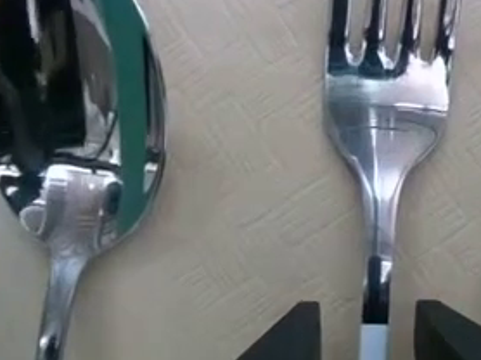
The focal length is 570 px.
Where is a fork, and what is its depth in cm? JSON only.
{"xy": [390, 68], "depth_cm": 11.1}
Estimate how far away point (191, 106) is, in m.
0.12
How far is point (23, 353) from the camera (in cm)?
12.1
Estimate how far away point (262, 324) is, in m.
0.12
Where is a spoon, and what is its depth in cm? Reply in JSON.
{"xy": [70, 109], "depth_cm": 10.5}
